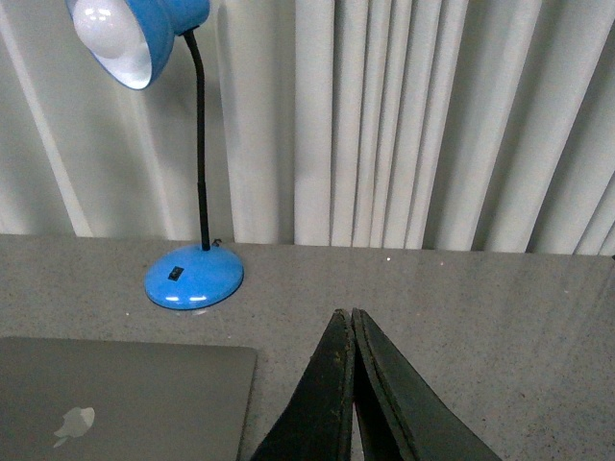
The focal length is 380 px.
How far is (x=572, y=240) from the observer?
0.61m

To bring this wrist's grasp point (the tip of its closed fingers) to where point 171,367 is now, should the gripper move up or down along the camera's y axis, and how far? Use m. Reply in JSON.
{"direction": "down", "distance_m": 0.120}

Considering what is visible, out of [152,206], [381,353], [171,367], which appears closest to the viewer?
[381,353]

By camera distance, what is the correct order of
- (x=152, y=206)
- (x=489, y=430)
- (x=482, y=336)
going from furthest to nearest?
(x=152, y=206)
(x=482, y=336)
(x=489, y=430)

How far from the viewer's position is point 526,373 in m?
0.42

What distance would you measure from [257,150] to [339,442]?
52.5cm

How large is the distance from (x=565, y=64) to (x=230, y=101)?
430 millimetres

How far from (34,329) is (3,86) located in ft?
1.14

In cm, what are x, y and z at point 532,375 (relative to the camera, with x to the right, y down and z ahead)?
(24.6, 15.3, 41.5)

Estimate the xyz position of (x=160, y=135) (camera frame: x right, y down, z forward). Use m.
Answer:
(-0.212, -0.144, 0.551)

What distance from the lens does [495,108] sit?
0.50 m

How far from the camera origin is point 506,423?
1.201 feet

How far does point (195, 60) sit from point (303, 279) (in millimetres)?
317

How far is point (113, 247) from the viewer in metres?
0.63

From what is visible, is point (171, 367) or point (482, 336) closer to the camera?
point (171, 367)

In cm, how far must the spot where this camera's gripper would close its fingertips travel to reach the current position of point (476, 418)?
34.9

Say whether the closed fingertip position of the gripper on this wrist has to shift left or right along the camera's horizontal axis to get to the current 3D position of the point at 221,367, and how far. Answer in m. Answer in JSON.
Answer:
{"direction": "left", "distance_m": 0.101}

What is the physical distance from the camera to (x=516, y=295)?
53.2 centimetres

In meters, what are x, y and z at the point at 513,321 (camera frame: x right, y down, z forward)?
(0.263, 0.110, 0.486)

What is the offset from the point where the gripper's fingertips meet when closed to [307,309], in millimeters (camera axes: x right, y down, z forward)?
(-9, 75, 403)

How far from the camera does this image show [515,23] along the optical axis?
1.460ft

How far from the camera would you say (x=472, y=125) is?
1.752 ft

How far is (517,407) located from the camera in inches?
14.97

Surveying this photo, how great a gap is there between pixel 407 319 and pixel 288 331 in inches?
6.04

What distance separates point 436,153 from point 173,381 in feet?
1.45

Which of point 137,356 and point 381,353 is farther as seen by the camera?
point 137,356
